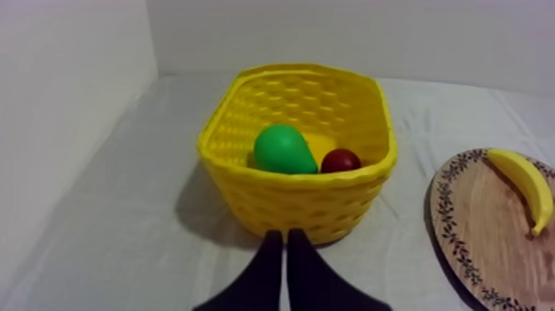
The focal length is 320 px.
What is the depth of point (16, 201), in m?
0.293
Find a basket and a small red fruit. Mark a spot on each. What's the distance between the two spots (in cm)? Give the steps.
Basket: pixel (301, 194), depth ≈ 24.6 cm
Small red fruit: pixel (340, 161), depth ≈ 33.4 cm
Difference across the image ≈ 5.4 cm
Depth difference = 33.4 - 24.6 = 8.8 cm
Straight-line distance = √(difference across the image² + depth difference²) = √(5.4² + 8.8²) = 10.3 cm
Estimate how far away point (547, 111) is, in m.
0.504
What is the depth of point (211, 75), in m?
0.658
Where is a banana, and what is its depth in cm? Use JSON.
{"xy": [524, 179], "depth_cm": 32.7}
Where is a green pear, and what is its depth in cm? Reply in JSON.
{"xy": [283, 149], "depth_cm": 33.3}
